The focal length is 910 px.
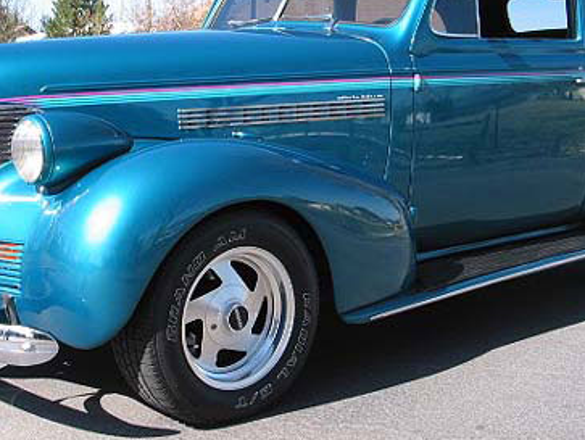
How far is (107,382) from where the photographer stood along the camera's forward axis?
378cm

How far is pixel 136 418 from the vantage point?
341cm

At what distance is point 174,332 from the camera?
3.17 m

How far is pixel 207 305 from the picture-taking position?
10.9ft

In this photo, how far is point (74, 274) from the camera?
9.82ft

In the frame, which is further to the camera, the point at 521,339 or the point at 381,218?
the point at 521,339

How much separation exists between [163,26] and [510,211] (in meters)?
20.9

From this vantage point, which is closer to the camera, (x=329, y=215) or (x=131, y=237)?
(x=131, y=237)

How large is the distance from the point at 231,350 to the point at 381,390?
672mm

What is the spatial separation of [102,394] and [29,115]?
1.16 metres

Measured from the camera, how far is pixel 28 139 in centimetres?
316

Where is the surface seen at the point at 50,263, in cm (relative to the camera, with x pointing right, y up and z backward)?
(-81, -15, -305)

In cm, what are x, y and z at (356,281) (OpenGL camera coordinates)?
(26, -25, -368)

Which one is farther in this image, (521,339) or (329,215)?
(521,339)

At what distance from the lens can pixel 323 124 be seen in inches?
151

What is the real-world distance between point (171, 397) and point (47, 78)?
1254 mm

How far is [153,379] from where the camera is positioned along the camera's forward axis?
10.4ft

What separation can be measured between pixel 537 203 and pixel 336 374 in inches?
64.0

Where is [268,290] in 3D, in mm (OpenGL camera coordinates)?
(-93, -271, -3494)

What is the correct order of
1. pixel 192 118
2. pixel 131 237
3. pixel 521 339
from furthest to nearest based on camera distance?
pixel 521 339, pixel 192 118, pixel 131 237

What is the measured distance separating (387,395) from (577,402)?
740 mm

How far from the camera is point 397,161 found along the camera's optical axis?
4.10m

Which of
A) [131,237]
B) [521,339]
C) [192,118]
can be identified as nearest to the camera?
[131,237]
